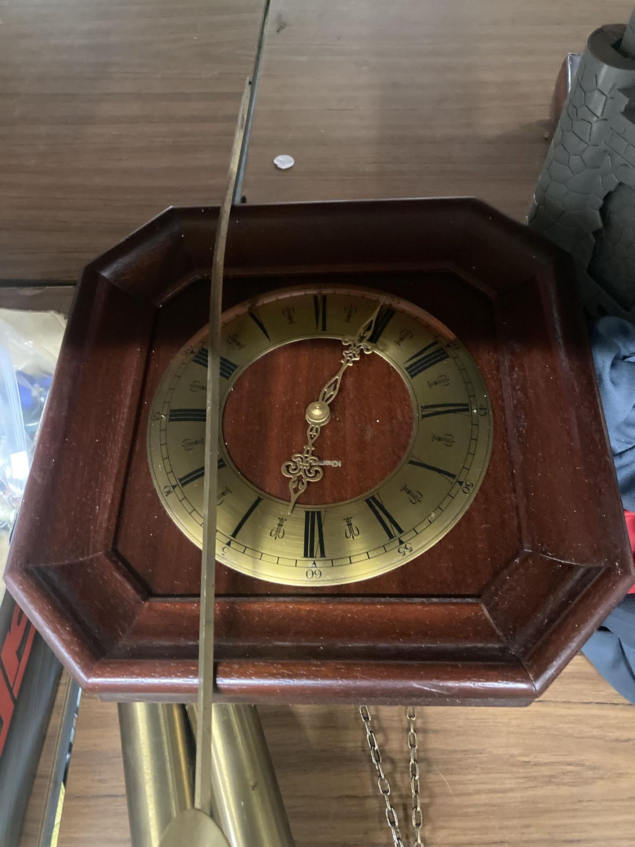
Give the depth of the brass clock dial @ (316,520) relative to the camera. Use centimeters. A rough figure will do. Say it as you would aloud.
Fifty centimetres.

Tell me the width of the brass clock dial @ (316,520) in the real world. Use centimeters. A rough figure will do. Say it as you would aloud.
Twenty centimetres.

